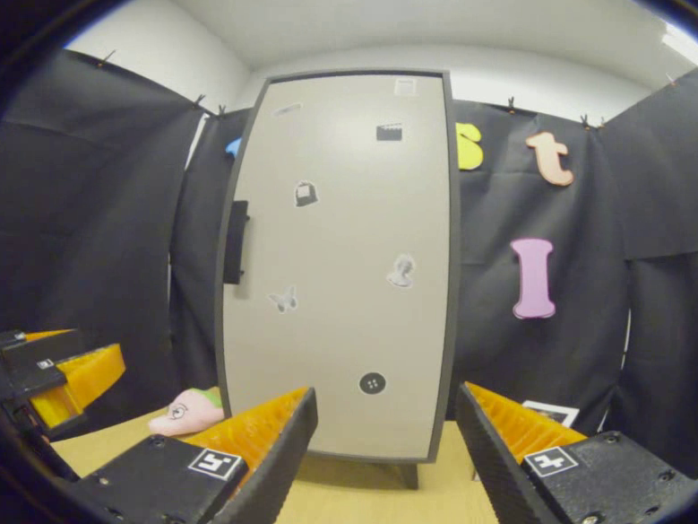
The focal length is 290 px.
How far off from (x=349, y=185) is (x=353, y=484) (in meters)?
0.673

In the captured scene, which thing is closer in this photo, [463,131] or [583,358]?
[583,358]

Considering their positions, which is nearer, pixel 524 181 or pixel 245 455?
pixel 245 455

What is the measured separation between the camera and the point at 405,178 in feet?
1.357

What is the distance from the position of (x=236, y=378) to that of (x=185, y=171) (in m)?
1.186

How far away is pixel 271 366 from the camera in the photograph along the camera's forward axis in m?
0.425

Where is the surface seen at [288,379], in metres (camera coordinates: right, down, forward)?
(-0.102, 0.209, 0.418)

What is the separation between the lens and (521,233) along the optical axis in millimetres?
894

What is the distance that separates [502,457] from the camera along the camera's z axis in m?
0.065

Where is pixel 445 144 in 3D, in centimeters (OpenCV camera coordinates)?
(14.9, -21.8, 40.7)

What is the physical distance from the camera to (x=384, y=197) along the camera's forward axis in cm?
41.7

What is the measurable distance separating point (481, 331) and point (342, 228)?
777 mm

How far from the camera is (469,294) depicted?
0.941m

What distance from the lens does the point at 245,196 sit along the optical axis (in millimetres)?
465

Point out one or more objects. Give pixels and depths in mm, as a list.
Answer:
- handle [236,241]: 422 mm

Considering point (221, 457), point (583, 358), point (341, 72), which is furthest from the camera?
point (583, 358)

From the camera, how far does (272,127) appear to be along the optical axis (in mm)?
478

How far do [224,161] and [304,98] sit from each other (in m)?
0.805
